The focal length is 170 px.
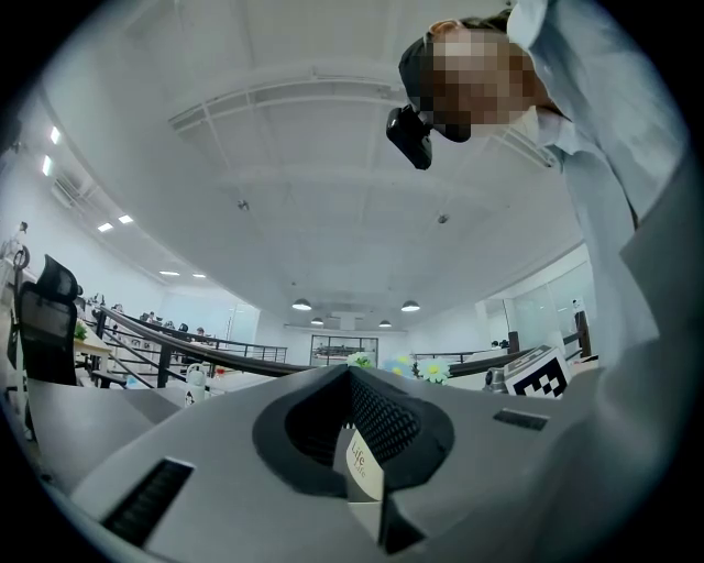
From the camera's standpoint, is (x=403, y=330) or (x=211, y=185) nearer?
(x=211, y=185)

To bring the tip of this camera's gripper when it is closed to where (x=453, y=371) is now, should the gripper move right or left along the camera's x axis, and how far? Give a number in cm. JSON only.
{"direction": "right", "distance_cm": 58.4}

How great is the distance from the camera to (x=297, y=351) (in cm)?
665.3

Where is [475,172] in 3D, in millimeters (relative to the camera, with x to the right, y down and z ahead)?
(1977, -1769, 2013)

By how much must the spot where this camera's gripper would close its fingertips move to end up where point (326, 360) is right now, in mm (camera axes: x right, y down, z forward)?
(-1092, 3208, 6440)

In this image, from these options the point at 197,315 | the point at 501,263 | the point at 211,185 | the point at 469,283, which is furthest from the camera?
the point at 197,315

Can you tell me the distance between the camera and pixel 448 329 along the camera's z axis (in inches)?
194.36

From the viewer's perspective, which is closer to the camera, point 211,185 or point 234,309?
point 211,185

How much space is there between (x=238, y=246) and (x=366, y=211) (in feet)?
9.45

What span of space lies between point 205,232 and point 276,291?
10.851 feet

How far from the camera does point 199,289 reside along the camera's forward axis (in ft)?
16.20

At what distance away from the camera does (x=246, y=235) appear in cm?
340.4

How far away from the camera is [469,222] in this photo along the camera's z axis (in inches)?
118.72

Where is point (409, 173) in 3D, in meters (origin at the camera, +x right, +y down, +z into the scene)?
(0.904, -1.717, 2.266)

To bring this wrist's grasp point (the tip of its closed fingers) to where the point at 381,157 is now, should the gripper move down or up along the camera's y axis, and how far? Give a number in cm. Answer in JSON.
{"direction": "up", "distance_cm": 188.1}

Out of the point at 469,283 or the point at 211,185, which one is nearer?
the point at 211,185

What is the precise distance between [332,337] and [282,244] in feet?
14.87

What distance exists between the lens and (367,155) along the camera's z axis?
2.07 metres

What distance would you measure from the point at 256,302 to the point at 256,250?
1599 millimetres

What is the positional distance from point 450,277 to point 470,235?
4.756 ft

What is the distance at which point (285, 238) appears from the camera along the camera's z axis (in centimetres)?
381.9

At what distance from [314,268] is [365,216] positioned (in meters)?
2.46

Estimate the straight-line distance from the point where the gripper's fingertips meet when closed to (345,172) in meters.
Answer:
2.86

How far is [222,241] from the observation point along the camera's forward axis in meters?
2.79

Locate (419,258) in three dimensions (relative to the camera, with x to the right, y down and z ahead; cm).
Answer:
(183.5, -63.7, 432.1)

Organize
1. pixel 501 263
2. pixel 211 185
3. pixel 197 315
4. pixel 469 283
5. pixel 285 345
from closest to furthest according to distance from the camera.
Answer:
1. pixel 211 185
2. pixel 501 263
3. pixel 469 283
4. pixel 197 315
5. pixel 285 345

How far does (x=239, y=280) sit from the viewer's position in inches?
141.09
